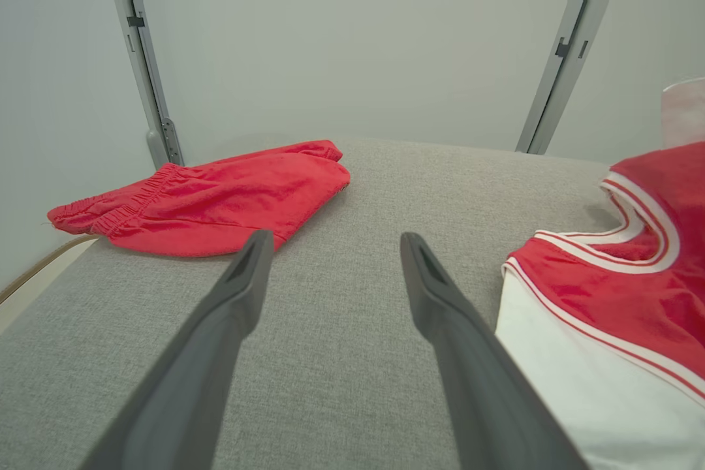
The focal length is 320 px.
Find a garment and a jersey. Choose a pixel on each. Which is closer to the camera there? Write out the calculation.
Garment: at (188, 213), depth ≈ 28.7 cm
Jersey: at (641, 282), depth ≈ 21.8 cm
Compare the depths: 21.8 < 28.7
Closer to the camera: jersey
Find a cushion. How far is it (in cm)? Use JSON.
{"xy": [336, 400], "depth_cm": 18.3}
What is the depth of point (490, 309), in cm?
22.7
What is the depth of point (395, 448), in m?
0.168
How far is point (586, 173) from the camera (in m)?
0.412
